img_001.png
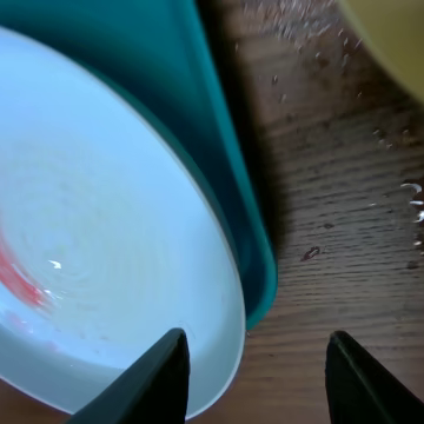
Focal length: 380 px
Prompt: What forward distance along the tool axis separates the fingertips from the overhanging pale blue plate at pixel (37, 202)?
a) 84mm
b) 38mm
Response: a)

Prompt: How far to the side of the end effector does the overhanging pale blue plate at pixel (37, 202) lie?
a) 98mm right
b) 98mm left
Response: b)

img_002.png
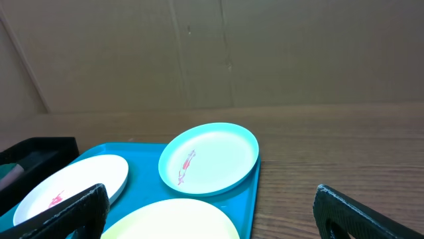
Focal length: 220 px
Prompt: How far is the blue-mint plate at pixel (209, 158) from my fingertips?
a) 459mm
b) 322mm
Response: b)

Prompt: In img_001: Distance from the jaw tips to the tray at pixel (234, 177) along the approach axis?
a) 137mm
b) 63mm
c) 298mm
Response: b)

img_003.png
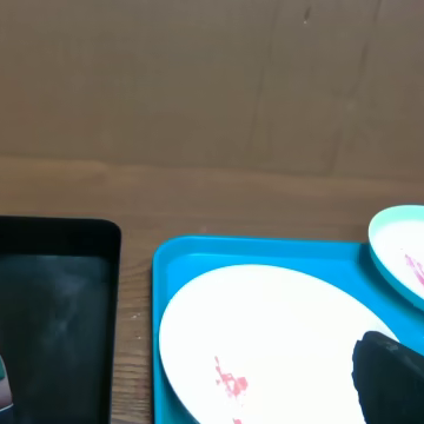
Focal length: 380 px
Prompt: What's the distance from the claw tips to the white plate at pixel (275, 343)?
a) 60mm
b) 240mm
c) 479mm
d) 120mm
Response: b)

